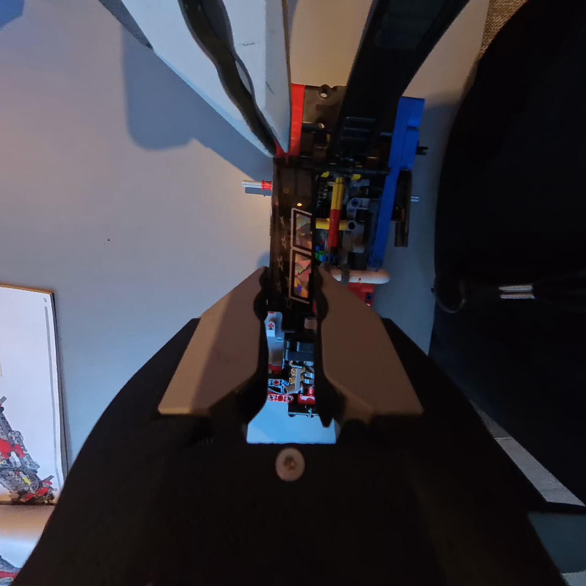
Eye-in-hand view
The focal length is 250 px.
Query: Is it the spot at (464, 170) or the spot at (159, 508) that's closer to the camera?
Result: the spot at (159, 508)
Query: Would you say the spot at (136, 18) or the spot at (417, 96) is farther from the camera?
Result: the spot at (417, 96)
Query: I'm checking: the spot at (125, 572) further than 90mm from the camera?
Result: no
Query: Where along the depth axis is the spot at (469, 99), counting from the camera, in millimetres?
Result: ~185mm
Query: Please report the distance between the lens and the spot at (511, 238). Measure in millimetres.
Result: ~155mm
